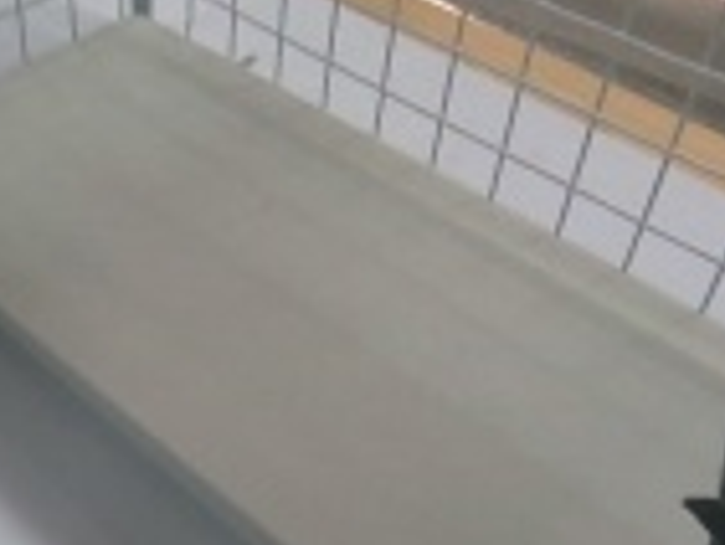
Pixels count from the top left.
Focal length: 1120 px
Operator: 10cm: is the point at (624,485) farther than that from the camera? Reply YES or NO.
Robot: YES.
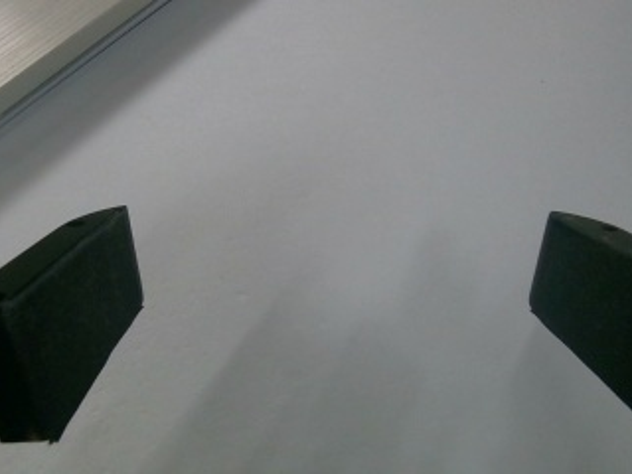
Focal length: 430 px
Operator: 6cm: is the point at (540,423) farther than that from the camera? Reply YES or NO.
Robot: YES.
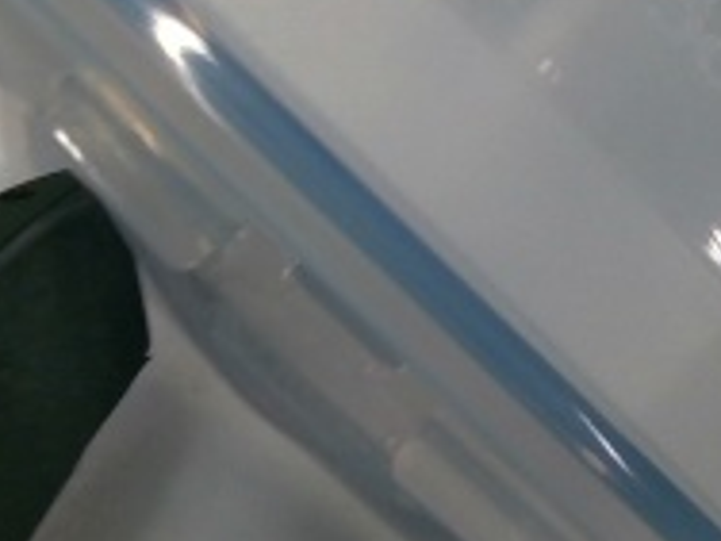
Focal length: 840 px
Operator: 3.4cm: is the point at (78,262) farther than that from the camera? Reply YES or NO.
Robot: YES.
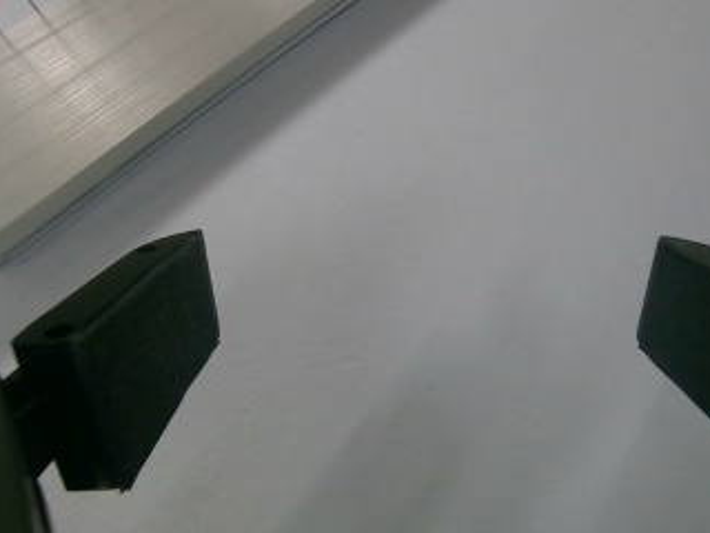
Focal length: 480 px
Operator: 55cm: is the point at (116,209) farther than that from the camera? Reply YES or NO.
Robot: NO.
